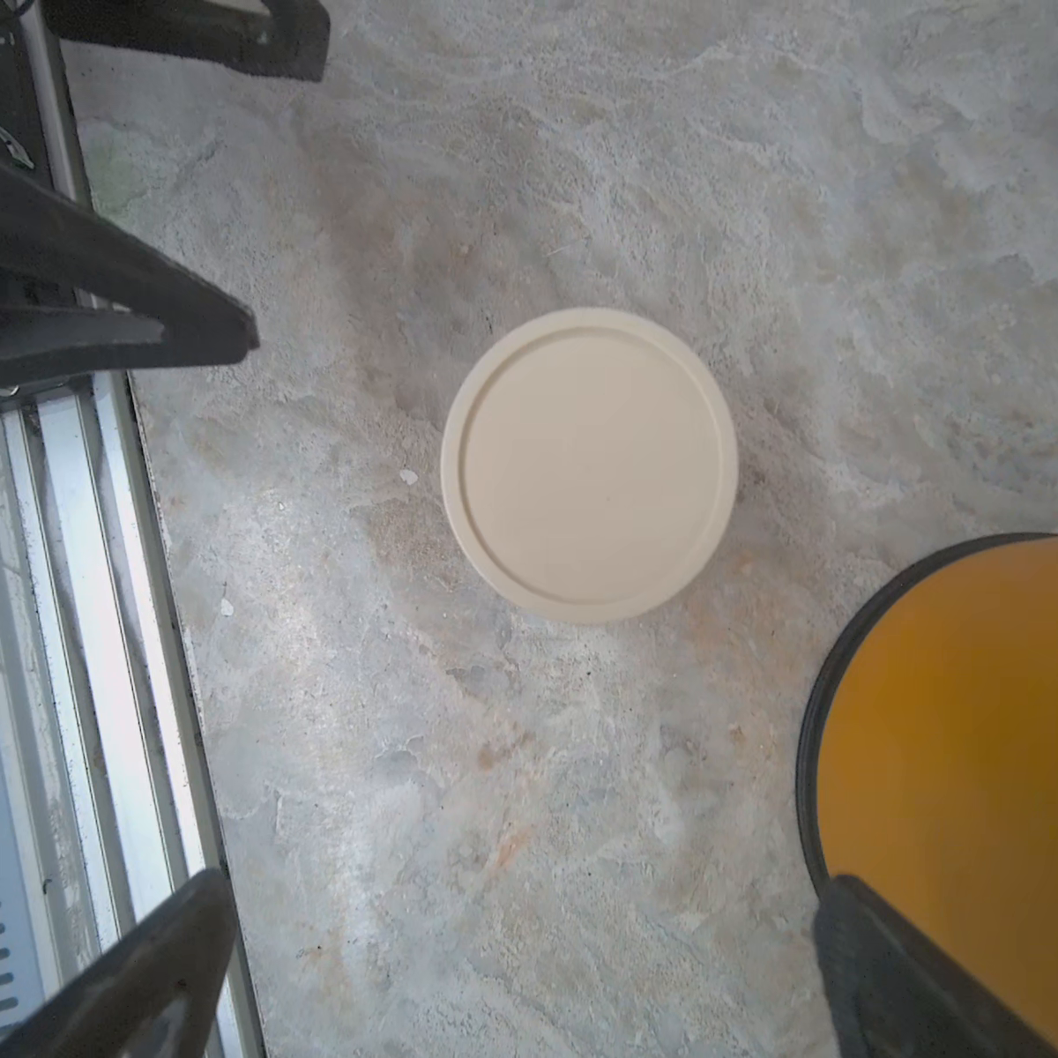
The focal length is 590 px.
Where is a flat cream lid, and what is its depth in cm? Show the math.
Location: (590, 465)
Endpoints: (441, 490), (736, 441)
Size in pixels = √((736 − 441)² + (490 − 441)²) = 299 px
Actual size ≈ 8.1 cm
Depth = focal length × actual size / size in pixels = 590 × 8.1 / 299 = 16.0 cm
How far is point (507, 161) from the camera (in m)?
0.322
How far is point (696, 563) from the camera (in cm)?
15.9
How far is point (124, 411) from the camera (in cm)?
31.7
